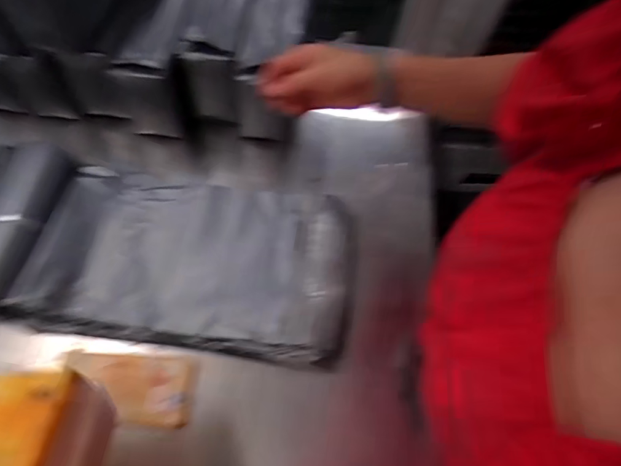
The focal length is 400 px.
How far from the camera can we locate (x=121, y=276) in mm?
515

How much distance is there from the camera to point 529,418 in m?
0.210

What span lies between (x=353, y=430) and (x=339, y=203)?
0.304 m

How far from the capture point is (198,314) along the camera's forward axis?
503 millimetres

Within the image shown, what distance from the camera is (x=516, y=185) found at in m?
0.293

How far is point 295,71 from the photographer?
400mm

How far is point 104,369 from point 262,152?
16.61 inches

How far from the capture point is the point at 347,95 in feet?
1.367

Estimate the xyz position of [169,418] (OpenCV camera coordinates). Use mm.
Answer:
(-164, 215, 448)

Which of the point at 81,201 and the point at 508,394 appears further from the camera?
the point at 81,201

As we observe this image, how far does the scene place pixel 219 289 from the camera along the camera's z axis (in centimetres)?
52.2

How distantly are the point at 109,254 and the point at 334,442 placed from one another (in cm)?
38.6

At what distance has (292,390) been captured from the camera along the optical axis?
1.693 ft

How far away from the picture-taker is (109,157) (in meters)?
0.737

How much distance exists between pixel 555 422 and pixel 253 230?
1.421 feet

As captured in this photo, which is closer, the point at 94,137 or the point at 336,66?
the point at 336,66

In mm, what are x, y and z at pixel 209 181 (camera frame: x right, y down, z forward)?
(-190, -96, 723)

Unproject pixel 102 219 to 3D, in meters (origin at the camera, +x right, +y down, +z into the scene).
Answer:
(-0.298, -0.019, 0.545)

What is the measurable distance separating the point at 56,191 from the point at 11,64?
198 mm

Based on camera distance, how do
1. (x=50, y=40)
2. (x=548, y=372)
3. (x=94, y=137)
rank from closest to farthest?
(x=548, y=372), (x=50, y=40), (x=94, y=137)

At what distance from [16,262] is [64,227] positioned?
73 mm

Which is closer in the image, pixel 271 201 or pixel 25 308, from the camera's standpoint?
pixel 25 308

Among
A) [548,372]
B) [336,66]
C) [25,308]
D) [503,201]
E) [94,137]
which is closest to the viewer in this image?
[548,372]
